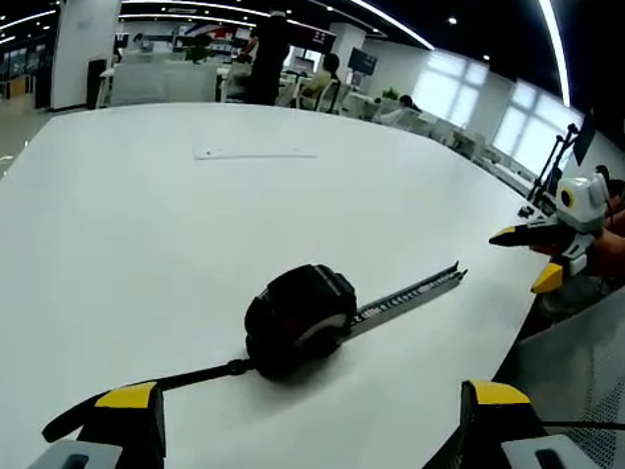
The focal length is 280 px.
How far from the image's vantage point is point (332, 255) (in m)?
0.362

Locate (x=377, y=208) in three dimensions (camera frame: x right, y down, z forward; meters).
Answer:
(0.123, -0.051, 0.524)

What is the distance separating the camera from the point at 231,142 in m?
0.622

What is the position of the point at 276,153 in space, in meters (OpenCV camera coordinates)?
(-0.084, -0.187, 0.627)

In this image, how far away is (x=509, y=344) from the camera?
0.971 feet

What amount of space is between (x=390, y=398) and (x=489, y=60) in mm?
6502

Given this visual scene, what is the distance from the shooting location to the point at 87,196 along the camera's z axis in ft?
1.058

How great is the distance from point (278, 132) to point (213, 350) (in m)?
0.690

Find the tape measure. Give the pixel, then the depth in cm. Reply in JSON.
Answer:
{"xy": [301, 323], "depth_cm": 17.3}

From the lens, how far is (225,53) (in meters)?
4.896

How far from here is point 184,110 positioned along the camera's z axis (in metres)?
0.794

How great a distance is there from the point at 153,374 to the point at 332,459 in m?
0.151

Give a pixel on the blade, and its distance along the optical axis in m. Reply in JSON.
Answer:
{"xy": [407, 296], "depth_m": 0.319}

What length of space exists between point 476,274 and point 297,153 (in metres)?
0.479

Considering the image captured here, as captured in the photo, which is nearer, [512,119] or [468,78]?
[512,119]

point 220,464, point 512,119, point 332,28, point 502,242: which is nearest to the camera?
point 220,464

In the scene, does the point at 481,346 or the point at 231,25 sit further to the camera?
the point at 231,25

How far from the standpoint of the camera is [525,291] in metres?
0.427

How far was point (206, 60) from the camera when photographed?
3782 mm
